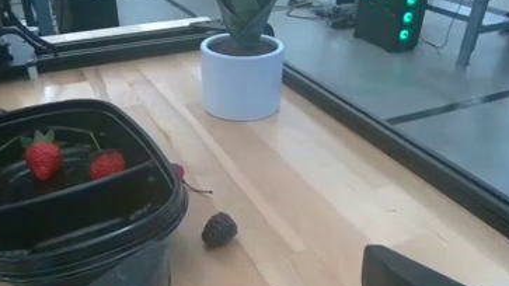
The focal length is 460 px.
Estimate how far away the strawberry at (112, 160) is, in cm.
39.6
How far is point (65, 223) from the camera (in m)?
0.35
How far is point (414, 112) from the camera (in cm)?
246.3
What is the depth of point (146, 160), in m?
0.39
